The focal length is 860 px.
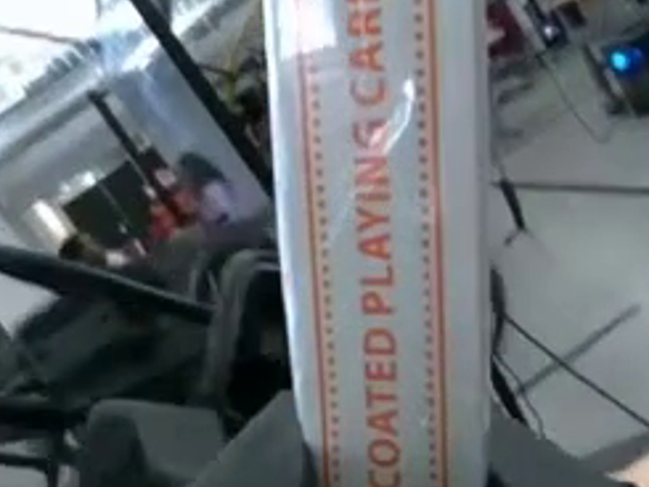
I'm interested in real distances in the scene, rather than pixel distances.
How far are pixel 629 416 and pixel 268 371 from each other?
249.4cm

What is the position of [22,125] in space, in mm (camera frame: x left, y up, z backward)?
(1600, 620, -4550)

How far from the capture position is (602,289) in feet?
11.12

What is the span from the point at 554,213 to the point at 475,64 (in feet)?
15.34

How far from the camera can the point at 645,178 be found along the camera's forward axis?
4192mm

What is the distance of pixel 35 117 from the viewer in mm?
4568

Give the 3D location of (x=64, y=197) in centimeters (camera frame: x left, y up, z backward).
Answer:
(140.2, 24.6, -462.9)

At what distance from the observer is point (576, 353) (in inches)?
120.26

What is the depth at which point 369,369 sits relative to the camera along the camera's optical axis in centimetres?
8.1

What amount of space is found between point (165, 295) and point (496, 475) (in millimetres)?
222

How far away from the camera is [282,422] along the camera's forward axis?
94 mm

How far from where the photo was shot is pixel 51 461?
20.5 centimetres

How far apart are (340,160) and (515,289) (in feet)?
13.07

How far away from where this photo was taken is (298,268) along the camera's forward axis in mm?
81

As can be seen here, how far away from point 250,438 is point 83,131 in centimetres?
476.8

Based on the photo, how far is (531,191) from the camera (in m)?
5.14

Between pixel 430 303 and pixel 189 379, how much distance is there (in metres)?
0.21

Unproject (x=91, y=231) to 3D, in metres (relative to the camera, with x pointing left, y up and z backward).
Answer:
(1.253, 0.060, -4.606)
